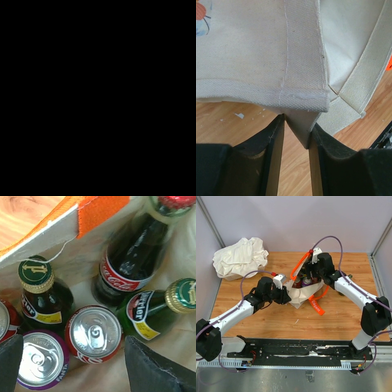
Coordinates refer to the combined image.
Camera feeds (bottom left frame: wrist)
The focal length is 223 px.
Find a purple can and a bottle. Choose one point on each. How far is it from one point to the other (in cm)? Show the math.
Purple can: at (41, 359), depth ≈ 22.6 cm
Bottle: at (130, 262), depth ≈ 20.2 cm
Gap across the image ≈ 12.6 cm
Depth gap = 22.6 − 20.2 = 2.4 cm
Straight-line distance = √(gap across the image² + depth gap²) = √(12.6² + 2.4²) = 12.8 cm
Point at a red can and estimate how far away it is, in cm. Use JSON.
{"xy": [93, 333], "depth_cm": 23.1}
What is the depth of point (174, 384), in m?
0.07
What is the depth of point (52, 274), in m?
0.17
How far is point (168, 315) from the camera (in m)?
0.21
